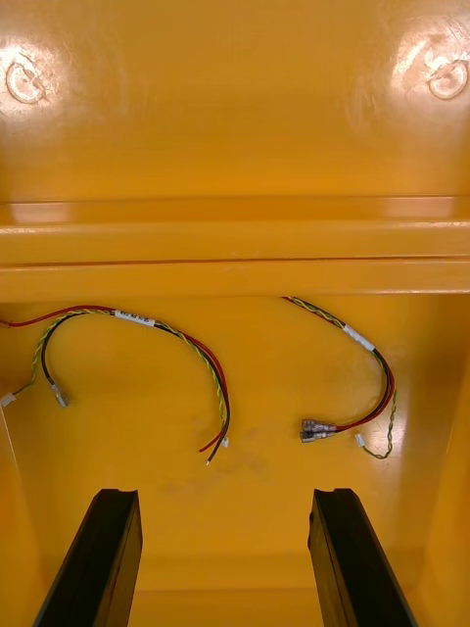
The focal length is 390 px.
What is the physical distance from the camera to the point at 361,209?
197 mm

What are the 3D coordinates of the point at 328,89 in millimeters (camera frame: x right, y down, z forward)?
(50, -111, 190)

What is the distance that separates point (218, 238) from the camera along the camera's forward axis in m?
0.151

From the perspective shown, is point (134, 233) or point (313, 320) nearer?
point (134, 233)

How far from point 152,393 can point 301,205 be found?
0.145 metres

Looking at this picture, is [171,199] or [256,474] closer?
[171,199]

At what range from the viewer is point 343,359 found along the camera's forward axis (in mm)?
241

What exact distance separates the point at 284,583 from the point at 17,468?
226 mm

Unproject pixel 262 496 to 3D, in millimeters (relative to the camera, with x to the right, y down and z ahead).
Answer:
(26, 132, 278)

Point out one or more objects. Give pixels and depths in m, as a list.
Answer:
- yellow bin (236, 244): 0.152 m

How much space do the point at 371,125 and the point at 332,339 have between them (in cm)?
11.9

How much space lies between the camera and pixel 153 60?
184mm

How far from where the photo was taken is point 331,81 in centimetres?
18.8

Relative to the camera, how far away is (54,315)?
0.227 meters

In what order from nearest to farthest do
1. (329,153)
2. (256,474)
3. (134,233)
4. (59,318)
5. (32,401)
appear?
(134,233) → (329,153) → (59,318) → (32,401) → (256,474)

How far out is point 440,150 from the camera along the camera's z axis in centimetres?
20.1

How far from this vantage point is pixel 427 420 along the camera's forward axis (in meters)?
0.258

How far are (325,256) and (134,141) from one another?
4.56 inches
